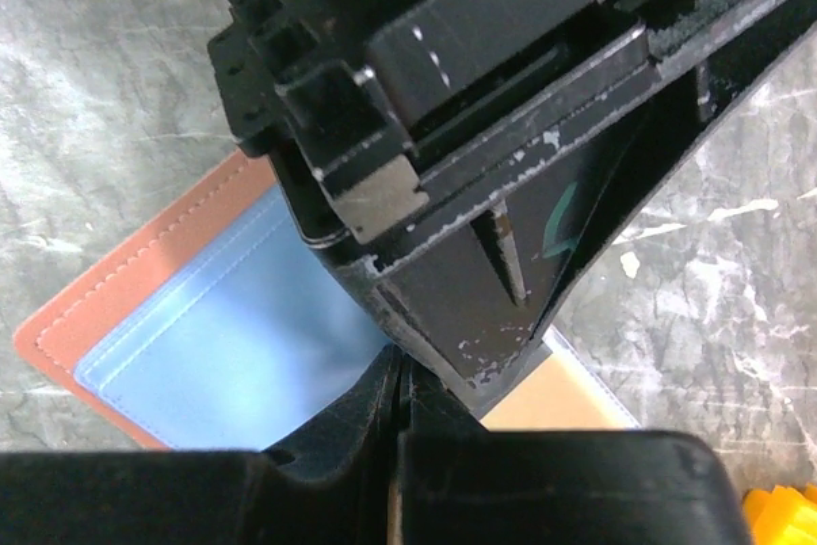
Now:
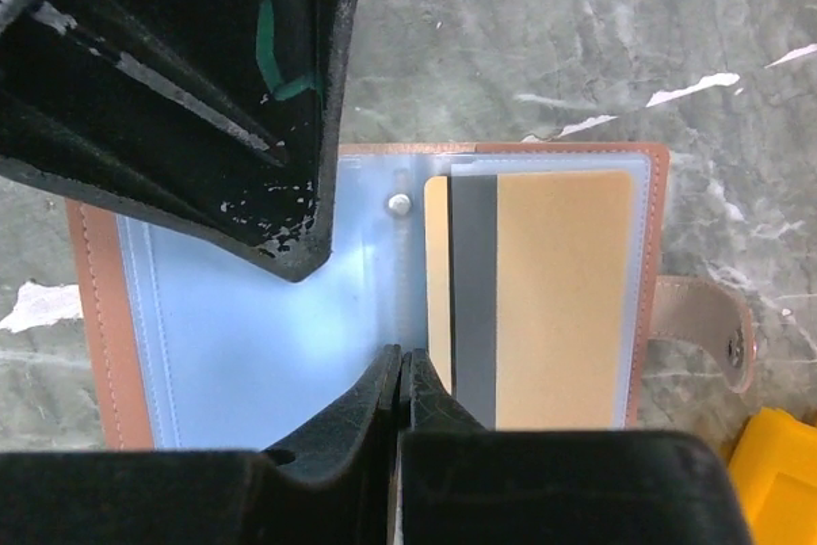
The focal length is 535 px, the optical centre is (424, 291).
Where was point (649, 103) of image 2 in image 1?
[710, 217]
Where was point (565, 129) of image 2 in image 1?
[645, 231]
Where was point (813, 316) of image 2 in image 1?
[806, 406]
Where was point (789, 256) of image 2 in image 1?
[795, 354]
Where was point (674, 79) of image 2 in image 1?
[731, 200]
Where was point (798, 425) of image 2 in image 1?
[809, 503]
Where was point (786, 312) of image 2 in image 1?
[787, 401]
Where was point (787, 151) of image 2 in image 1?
[804, 267]
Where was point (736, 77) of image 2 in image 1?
[776, 204]
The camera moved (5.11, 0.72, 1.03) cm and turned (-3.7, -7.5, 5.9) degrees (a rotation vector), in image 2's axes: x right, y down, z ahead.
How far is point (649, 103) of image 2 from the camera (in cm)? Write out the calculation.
In image 1: (710, 217)
Lens distortion: small
Without the rotation = (710, 217) rotated by (3.7, 7.5, -5.9) degrees = (800, 138)
Shift in x = 800 - 649 = 151 px
Pixels from centre = 800 - 424 = 376 px
Depth = (focal length * move right - pixels from centre * move ahead) / shift = (535 * 5.11 - 376 * 1.03) / 151 = (2733.85 - 387.28) / 151 = 2346.57 / 151 = 15.5 cm
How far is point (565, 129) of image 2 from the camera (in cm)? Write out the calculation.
In image 1: (645, 231)
Lens distortion: small
Without the rotation = (645, 231) rotated by (3.7, 7.5, -5.9) degrees = (725, 162)
Shift in x = 725 - 565 = 160 px
Pixels from centre = 725 - 424 = 301 px
Depth = (focal length * move right - pixels from centre * move ahead) / shift = (535 * 5.11 - 301 * 1.03) / 160 = (2733.85 - 310.03) / 160 = 2423.82 / 160 = 15.1 cm
